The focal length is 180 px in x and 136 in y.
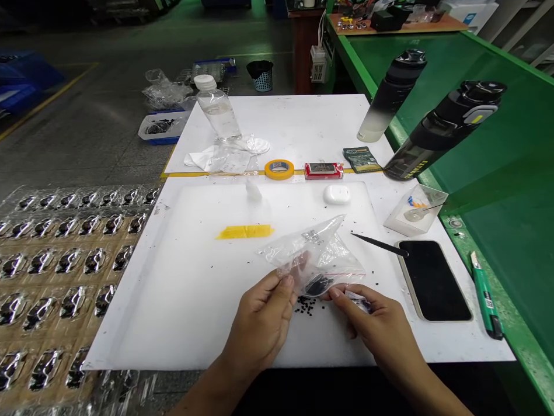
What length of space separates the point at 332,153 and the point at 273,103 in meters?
0.342

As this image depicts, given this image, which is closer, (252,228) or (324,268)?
(324,268)

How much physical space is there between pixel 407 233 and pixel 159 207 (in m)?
0.534

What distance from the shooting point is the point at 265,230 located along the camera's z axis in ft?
1.153

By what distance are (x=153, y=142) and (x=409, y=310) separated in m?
2.231

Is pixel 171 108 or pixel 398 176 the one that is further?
pixel 171 108

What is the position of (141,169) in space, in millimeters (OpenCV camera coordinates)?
(-1181, -440, 1688)

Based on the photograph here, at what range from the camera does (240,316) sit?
194 mm

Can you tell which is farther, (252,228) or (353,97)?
(353,97)

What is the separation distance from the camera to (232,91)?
200.3 cm

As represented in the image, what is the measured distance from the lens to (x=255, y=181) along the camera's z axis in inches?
17.05

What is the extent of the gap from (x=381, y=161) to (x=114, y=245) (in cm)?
70.3

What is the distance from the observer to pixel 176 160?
0.509 metres

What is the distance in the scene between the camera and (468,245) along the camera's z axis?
1.041 ft

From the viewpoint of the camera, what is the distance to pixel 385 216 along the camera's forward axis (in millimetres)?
364

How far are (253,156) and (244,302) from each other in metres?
0.424

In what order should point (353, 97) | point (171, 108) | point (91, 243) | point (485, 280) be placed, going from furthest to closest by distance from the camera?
point (171, 108)
point (353, 97)
point (91, 243)
point (485, 280)

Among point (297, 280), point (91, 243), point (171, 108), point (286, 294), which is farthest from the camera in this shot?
point (171, 108)

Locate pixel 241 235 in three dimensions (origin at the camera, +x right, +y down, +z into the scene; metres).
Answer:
(-0.066, 0.068, 0.351)

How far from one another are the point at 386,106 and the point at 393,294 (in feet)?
1.625

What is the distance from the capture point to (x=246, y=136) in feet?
1.757

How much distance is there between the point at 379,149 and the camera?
0.470 metres

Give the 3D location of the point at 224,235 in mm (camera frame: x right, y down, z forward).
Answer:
(-97, 70, 354)
